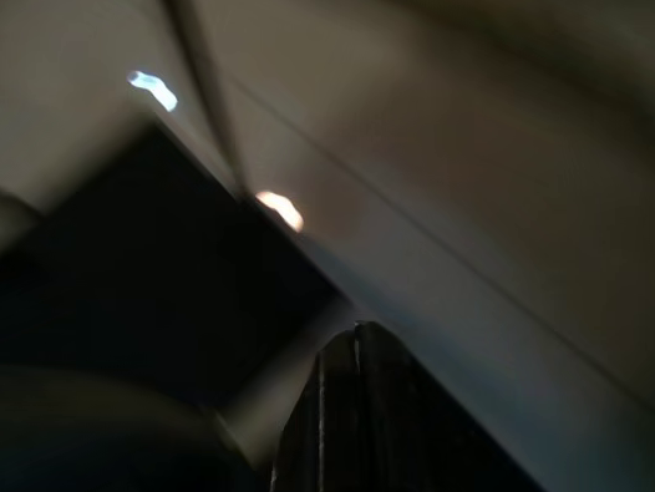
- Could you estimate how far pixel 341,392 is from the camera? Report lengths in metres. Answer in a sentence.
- Relative to the camera, pixel 341,392 sits at a depth of 0.079m.
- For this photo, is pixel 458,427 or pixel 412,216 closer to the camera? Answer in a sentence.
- Between pixel 458,427 and pixel 412,216, the one that comes first in depth is pixel 458,427.
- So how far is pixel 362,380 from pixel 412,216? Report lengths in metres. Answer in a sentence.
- A straight line from pixel 362,380 to pixel 412,216 would be 0.804m long.
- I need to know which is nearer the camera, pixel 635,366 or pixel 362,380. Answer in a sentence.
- Looking at pixel 635,366 and pixel 362,380, what sits nearer the lens is pixel 362,380.
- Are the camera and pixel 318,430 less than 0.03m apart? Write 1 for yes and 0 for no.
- 0
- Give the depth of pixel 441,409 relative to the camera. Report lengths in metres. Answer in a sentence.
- Relative to the camera, pixel 441,409 sits at a depth of 0.079m.
